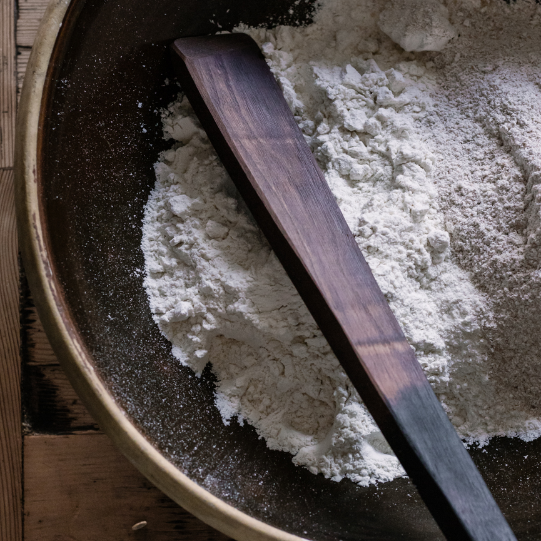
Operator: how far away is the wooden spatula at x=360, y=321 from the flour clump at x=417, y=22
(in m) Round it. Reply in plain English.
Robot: They're about 0.15 metres apart.
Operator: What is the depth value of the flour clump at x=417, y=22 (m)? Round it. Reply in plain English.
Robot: Estimated at 0.44 metres.
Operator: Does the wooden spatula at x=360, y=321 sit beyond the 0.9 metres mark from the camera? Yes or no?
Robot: no
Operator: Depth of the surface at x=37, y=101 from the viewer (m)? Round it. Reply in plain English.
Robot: 0.37 metres.
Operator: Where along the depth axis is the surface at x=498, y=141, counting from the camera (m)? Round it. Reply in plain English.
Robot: That's 0.43 metres.
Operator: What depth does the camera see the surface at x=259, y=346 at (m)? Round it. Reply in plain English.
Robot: The surface at x=259, y=346 sits about 0.42 metres away.
